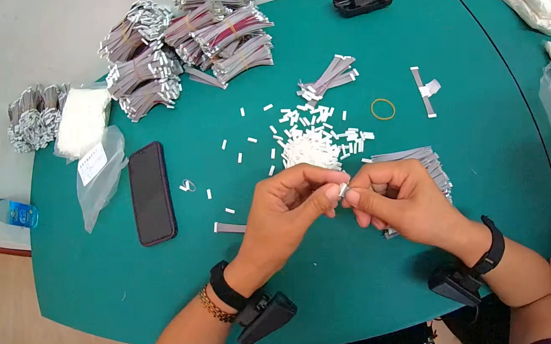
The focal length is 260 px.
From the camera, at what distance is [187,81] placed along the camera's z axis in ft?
1.392

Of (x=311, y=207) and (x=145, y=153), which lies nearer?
(x=311, y=207)

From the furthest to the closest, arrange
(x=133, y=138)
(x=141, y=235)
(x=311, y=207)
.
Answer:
1. (x=133, y=138)
2. (x=141, y=235)
3. (x=311, y=207)

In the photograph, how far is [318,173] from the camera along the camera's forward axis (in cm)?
23.2

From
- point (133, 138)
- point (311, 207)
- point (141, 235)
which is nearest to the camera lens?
point (311, 207)

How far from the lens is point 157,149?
390 mm

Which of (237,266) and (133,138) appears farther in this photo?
(133,138)

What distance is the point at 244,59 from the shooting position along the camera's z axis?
369 millimetres

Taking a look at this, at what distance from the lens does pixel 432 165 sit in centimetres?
27.8

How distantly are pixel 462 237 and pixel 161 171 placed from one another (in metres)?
0.407

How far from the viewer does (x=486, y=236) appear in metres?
0.180

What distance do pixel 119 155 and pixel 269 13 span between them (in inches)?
14.62

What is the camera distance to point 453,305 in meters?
0.238

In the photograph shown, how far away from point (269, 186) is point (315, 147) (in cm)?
11.8

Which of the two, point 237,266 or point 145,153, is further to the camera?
point 145,153

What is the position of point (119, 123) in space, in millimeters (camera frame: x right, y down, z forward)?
(-322, -98, 448)

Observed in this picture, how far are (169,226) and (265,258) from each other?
194 mm

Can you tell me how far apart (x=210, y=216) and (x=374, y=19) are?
417 millimetres

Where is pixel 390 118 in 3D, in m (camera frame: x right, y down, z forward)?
(0.158, -0.074, 0.324)

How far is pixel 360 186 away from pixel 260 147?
0.552 feet

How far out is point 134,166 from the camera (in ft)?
1.296

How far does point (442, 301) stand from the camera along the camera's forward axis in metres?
0.240

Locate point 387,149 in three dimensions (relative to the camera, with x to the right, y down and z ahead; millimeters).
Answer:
(148, -30, 316)
